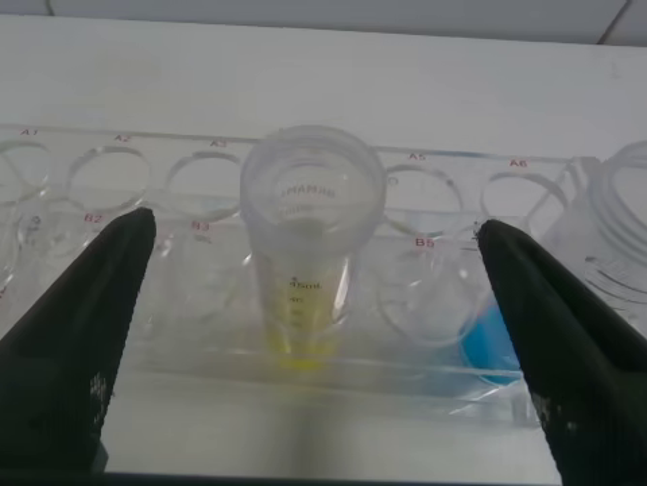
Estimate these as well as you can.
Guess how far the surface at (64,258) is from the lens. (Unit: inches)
8.2
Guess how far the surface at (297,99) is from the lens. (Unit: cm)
28.3
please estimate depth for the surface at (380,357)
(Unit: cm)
19.6
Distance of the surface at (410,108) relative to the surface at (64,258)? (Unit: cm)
22.1
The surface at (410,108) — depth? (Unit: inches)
11.2
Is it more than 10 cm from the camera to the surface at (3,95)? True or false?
True.
